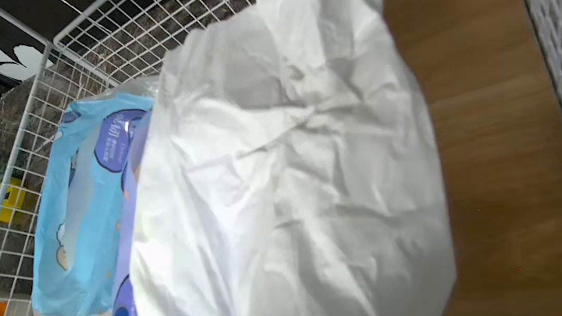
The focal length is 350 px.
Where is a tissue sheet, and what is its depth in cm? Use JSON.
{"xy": [293, 257], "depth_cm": 7.2}
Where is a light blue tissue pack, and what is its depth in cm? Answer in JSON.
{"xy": [77, 235], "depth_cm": 20.6}
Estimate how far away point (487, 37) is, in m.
0.155
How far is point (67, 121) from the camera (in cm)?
24.4
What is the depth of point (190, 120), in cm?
10.5
